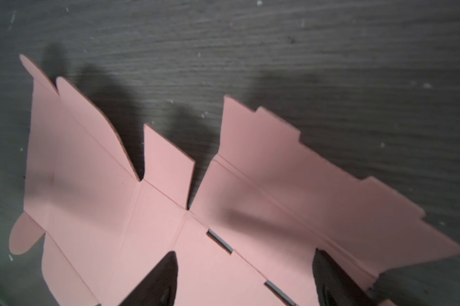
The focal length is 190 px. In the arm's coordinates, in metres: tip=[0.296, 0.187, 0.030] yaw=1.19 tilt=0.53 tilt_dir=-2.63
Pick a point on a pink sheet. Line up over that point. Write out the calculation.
Pink sheet: at (282, 204)
Spot straight below the gripper: (256, 242)
Offset right in the picture ≈ 0.015 m
Offset up in the picture ≈ 0.023 m
Picture right, in the arm's axes = (cos(yaw), sin(yaw)) = (cos(1.19), sin(1.19)) = (0.372, 0.928)
Picture up, in the arm's axes = (-sin(yaw), cos(yaw)) = (-0.928, 0.372)
Move = offset right × picture right + offset up × picture up = 0.015 × (0.372, 0.928) + 0.023 × (-0.928, 0.372) = (-0.016, 0.022) m
New position = tip + move = (0.296, 0.187) + (-0.016, 0.022) = (0.280, 0.209) m
Length of the move = √((-0.016)² + 0.022²) = 0.027 m
Lined up before moving (within 0.02 m)? 0.027 ≥ 0.02, so no
